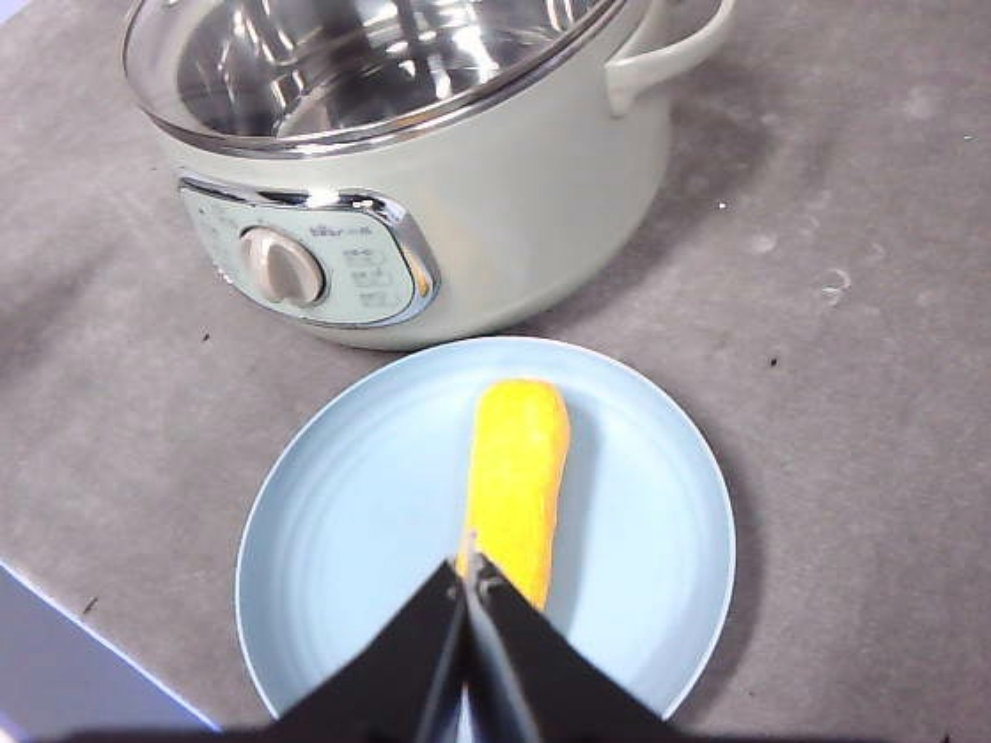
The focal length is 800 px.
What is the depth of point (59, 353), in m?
0.476
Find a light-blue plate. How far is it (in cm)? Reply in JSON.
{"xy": [348, 532], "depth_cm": 35.7}
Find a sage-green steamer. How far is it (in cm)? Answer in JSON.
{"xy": [491, 197], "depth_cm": 31.9}
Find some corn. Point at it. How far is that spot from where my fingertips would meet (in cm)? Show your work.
Where the fingertips would meet: at (467, 577), depth ~ 13.4 cm
Corn: at (522, 483), depth ~ 32.2 cm
Forward = object depth - fingertip depth = 32.2 - 13.4 = 18.8 cm
Right of the fingertips ~ 2.2 cm
Down from the fingertips ~ -0.2 cm
Total distance = sqrt(forward**2 + right**2 + down**2) = sqrt(18.8**2 + 2.2**2 + (-0.2)**2) = 18.9 cm
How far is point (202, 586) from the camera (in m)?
0.364
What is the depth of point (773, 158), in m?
0.431
